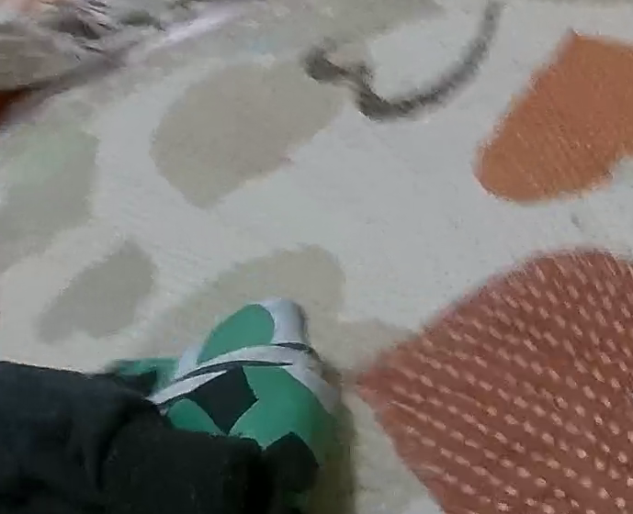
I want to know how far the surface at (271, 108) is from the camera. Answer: about 28.8 cm
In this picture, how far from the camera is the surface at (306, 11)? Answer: about 39.4 cm
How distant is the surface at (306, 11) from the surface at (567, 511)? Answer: about 37.3 cm
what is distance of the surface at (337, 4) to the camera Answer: about 38.0 cm
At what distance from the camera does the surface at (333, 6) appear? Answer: about 37.9 cm
